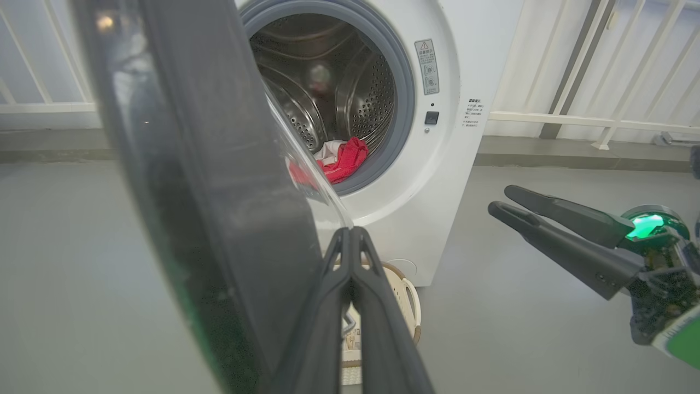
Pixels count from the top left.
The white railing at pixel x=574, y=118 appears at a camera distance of 51.9 inches.
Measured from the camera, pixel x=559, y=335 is 23.3 inches away.
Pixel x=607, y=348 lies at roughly 22.1 inches from the camera.
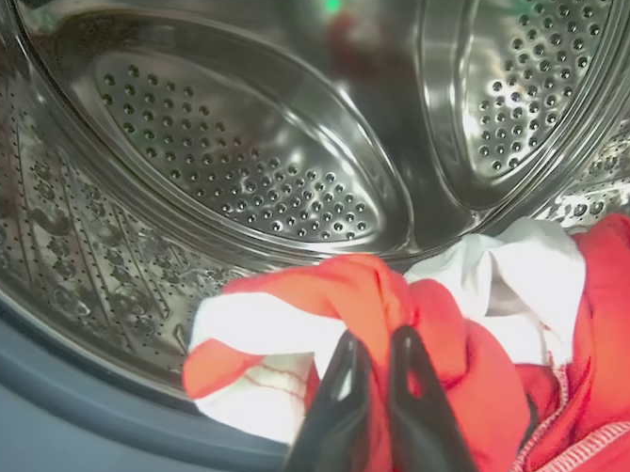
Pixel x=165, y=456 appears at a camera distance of 7.6 inches.
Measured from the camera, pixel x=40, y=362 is 7.4 inches away.
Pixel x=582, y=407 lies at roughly 5.1 inches from the camera.
